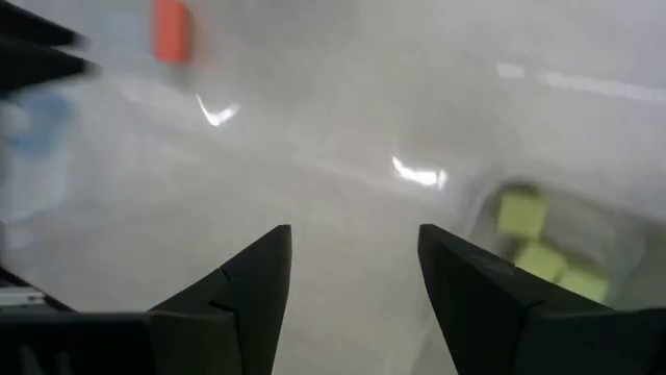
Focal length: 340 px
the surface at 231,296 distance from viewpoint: 64 mm
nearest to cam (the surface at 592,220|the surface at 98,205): The surface at 592,220
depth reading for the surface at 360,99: 310 mm
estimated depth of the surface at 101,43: 410 mm
